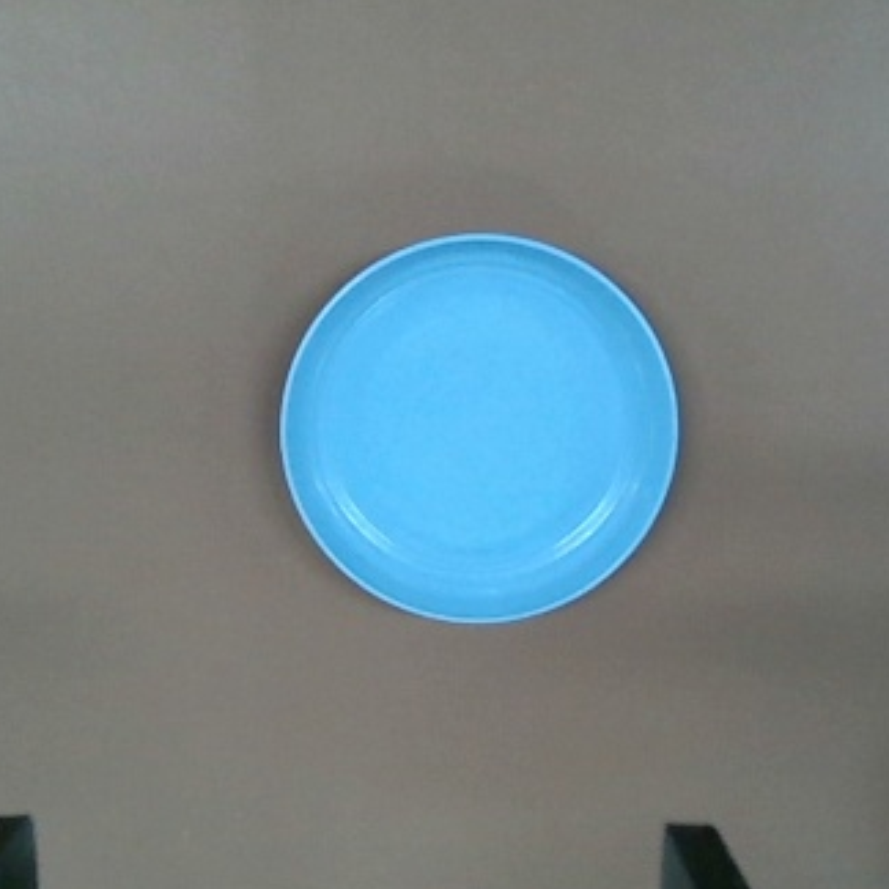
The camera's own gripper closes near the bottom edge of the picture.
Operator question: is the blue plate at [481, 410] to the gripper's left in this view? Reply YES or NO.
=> NO
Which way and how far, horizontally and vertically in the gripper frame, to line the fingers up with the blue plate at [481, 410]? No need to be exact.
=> The gripper should go 4 centimetres right and 4 centimetres up.
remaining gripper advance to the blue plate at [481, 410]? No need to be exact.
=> Around 39 centimetres to go.
